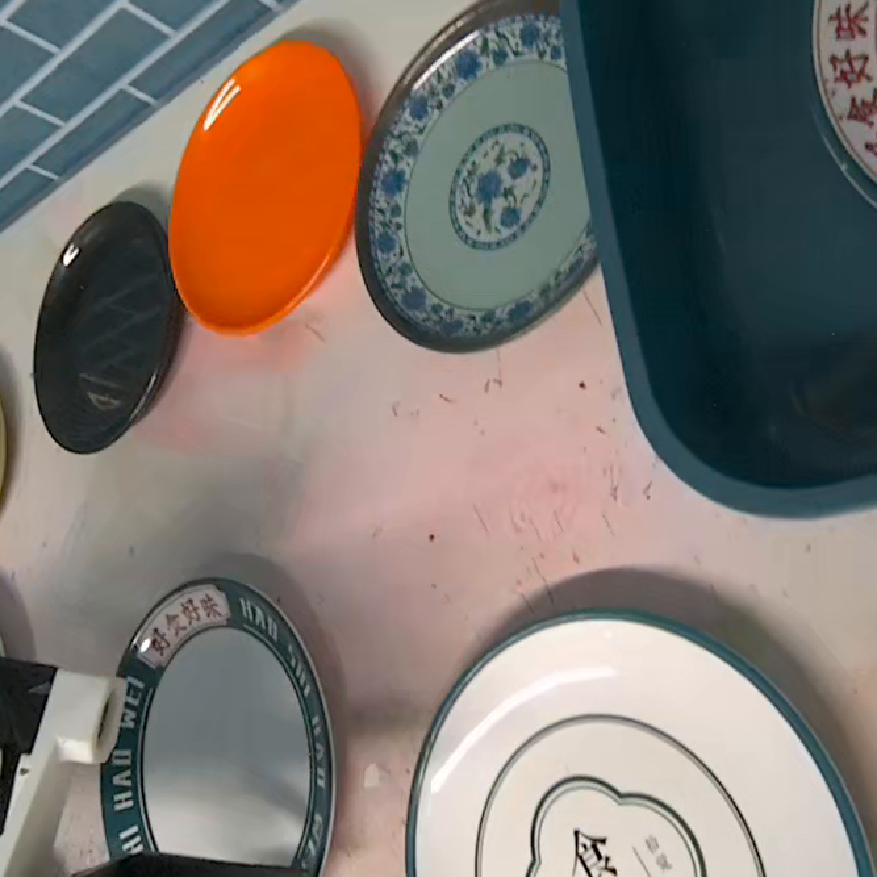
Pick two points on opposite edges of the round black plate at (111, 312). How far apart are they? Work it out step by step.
Real size ≈ 15.1 cm
Opposite edges: (66, 448), (146, 208)
Size in pixels = √((146 − 66)² + (448 − 208)²) = 253 px
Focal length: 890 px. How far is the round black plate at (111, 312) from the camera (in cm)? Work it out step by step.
Depth = focal length × real size ÷ size in pixels = 890 × 15.1 ÷ 253 = 53.1 cm
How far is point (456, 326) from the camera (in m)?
0.40
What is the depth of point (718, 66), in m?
0.34
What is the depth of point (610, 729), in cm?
34.0
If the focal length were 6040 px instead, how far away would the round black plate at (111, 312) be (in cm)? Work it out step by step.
Depth = focal length × real size ÷ size in pixels = 6040 × 15.1 ÷ 253 = 360.5 cm
